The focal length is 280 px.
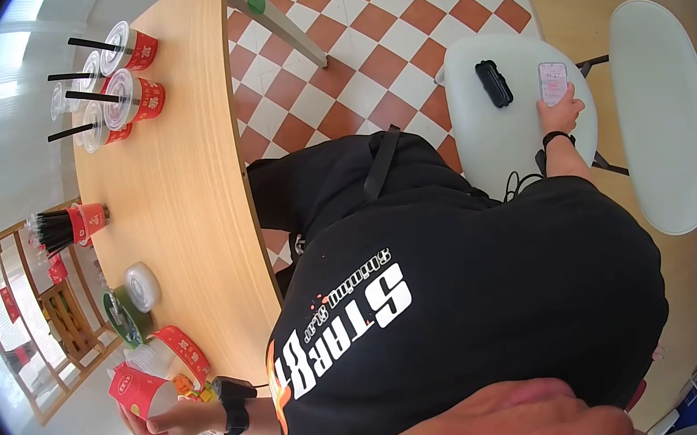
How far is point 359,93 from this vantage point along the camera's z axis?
37.98 inches

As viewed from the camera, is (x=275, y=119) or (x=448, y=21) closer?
(x=448, y=21)

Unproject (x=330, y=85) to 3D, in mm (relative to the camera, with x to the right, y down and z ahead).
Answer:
(-79, -509, 978)

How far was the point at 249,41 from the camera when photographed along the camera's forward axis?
3.135 ft

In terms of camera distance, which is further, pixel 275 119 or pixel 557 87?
pixel 275 119

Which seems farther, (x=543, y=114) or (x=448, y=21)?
(x=448, y=21)

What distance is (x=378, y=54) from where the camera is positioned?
35.81 inches

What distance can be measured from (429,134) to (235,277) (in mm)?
833

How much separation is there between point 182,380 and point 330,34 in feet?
4.187

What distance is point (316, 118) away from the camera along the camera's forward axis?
1024 mm

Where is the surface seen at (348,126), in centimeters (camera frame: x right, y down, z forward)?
(-0.3, -35.0, 102.1)

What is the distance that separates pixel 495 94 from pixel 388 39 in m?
0.585

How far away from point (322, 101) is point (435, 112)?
0.436m

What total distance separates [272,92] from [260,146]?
23.3 cm

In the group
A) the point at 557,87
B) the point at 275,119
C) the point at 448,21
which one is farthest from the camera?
the point at 275,119

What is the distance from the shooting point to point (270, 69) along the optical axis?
0.983m

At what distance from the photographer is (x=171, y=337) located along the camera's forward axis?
470mm

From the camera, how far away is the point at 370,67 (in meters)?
0.932

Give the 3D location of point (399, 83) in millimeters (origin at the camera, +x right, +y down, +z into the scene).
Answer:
(184, -501, 928)

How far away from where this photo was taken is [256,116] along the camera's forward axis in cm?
106.3

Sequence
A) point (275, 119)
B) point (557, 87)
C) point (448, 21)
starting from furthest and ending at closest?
point (275, 119) > point (448, 21) > point (557, 87)

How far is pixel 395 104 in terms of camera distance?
0.959 m

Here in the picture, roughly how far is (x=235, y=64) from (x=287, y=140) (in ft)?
1.451
